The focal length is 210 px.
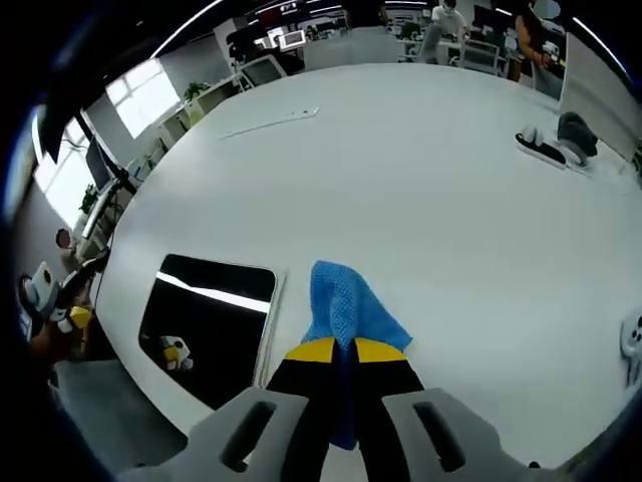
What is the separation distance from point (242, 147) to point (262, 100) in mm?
353

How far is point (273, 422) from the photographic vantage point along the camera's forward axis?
0.141 feet

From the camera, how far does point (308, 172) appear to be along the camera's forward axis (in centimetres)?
27.9

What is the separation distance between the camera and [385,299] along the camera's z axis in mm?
167

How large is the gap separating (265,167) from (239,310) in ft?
0.76

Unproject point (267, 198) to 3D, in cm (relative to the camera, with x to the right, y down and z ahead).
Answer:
(-8.5, -6.2, 27.0)

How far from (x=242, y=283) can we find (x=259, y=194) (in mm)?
135

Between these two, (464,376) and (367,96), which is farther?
(367,96)

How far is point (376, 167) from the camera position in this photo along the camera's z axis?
25.5 cm

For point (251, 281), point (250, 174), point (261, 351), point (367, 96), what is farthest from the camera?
point (367, 96)

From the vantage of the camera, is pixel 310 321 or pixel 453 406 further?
pixel 310 321

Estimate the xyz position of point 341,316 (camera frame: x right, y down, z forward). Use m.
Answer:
(0.006, 0.041, 0.114)

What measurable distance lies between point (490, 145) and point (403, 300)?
0.963 feet

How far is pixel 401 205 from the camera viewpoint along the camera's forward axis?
214mm

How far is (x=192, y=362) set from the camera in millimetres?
163

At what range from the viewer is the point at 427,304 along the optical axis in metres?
0.16

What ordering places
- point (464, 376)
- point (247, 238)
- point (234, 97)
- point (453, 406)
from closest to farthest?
point (453, 406), point (464, 376), point (247, 238), point (234, 97)

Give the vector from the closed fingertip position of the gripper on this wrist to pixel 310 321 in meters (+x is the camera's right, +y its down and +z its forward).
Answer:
(-0.029, 0.010, 0.043)

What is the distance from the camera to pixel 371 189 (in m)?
0.24

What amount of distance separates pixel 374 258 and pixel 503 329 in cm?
13.8

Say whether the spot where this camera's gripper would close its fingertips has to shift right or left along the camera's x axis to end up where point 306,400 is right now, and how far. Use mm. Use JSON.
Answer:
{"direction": "left", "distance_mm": 19}

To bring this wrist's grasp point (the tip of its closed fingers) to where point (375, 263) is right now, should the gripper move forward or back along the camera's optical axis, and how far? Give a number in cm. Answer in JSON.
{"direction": "forward", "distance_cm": 5.8}

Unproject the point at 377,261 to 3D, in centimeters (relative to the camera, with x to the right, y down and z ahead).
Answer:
(4.2, 1.5, 18.7)

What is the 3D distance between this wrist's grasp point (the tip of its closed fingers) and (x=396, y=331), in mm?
33

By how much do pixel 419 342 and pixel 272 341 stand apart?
0.12 meters

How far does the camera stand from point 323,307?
126 mm

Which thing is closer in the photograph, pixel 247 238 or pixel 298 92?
pixel 247 238
